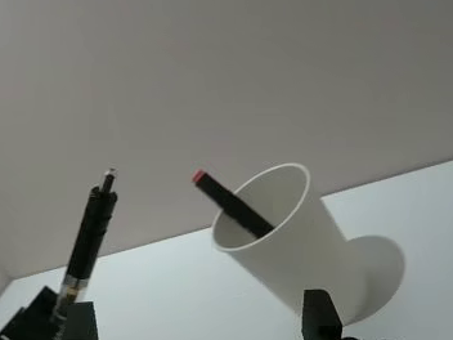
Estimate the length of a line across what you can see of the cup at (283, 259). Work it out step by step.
Actual span: about 7.0 cm
Endpoints: (254, 276), (338, 229)
Span in the image = sqrt((338 - 254)^2 + (276 - 229)^2) = 96 px
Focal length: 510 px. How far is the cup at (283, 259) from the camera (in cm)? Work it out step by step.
Depth = focal length * actual span / span in the image = 510 * 7.0 / 96 = 37.2 cm
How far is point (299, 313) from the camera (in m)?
0.41
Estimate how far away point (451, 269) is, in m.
0.37
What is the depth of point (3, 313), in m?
0.86
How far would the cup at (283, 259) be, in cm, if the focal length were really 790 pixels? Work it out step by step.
Depth = focal length * actual span / span in the image = 790 * 7.0 / 96 = 57.6 cm
